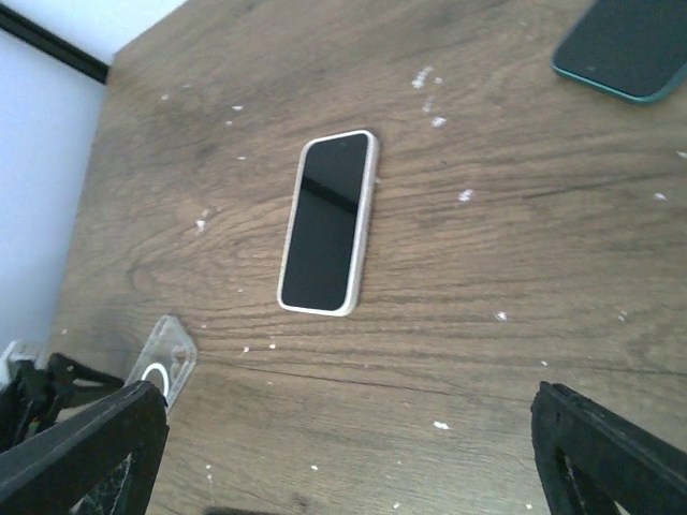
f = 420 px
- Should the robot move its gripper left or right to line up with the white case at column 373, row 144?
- right
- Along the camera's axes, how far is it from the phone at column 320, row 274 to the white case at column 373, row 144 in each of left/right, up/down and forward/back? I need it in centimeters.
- 4.2 cm right; 10.3 cm up; 0.1 cm forward
